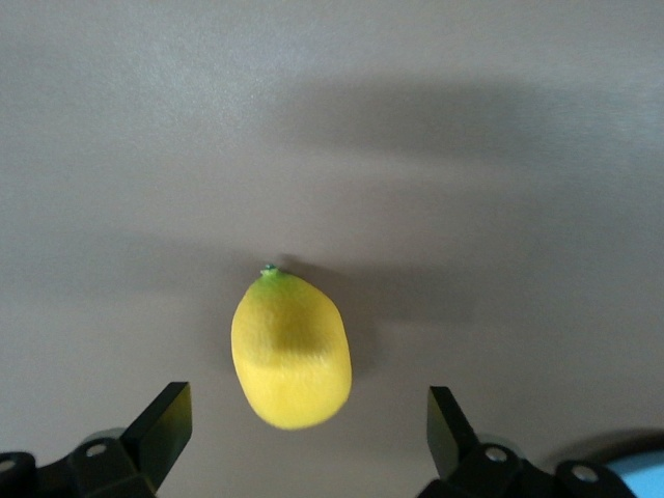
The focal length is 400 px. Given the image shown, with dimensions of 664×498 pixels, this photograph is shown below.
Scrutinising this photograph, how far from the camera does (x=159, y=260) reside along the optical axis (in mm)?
240

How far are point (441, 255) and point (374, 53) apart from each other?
0.12 m

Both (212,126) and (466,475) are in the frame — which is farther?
(212,126)

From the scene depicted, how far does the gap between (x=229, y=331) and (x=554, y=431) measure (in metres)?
0.23

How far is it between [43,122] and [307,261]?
6.32 inches

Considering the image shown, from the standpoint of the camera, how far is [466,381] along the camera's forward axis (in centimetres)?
26.5

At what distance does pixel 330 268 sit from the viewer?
0.784ft

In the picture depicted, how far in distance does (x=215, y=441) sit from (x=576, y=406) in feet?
0.83

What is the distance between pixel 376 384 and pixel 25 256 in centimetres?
23.3

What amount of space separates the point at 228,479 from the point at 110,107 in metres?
0.27

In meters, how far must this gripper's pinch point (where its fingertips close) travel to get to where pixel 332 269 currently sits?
0.09

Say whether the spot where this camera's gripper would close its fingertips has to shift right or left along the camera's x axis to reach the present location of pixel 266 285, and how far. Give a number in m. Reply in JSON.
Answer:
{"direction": "left", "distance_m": 0.026}

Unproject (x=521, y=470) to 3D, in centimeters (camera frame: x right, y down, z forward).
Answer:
(4.6, 5.4, 9.9)

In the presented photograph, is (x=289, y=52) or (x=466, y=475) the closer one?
(x=466, y=475)

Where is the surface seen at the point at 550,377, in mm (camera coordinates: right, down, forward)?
(141, 81, 262)

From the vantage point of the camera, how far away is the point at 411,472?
29.6cm

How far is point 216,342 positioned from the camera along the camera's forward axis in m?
0.26

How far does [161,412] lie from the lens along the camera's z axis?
130 millimetres

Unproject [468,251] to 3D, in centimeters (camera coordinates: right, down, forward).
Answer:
(7.7, -0.1, 23.3)

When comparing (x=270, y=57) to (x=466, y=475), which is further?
(x=270, y=57)

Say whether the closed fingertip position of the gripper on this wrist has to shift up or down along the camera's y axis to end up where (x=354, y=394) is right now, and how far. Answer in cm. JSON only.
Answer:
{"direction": "down", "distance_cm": 3.3}

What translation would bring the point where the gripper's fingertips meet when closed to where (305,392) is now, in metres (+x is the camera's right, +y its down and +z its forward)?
(-0.005, 0.007, 0.036)

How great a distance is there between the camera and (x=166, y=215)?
23.0cm

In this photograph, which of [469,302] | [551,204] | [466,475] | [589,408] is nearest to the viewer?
[466,475]

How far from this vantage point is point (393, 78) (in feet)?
0.66

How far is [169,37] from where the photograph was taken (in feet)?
0.65

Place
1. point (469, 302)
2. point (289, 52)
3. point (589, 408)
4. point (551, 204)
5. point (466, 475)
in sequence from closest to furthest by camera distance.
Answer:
point (466, 475) → point (289, 52) → point (551, 204) → point (469, 302) → point (589, 408)
